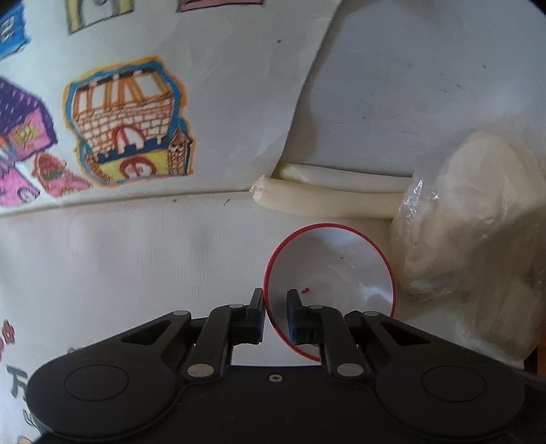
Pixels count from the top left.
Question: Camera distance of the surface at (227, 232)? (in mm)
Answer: 190 millimeters

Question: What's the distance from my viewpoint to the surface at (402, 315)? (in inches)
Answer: 7.5 inches

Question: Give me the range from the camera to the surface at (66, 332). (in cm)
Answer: 13.8 centimeters

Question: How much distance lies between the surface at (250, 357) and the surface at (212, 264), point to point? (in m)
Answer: 0.072 meters

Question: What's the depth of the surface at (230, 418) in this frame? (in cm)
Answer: 4.2 centimeters

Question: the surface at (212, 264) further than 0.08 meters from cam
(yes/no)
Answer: yes

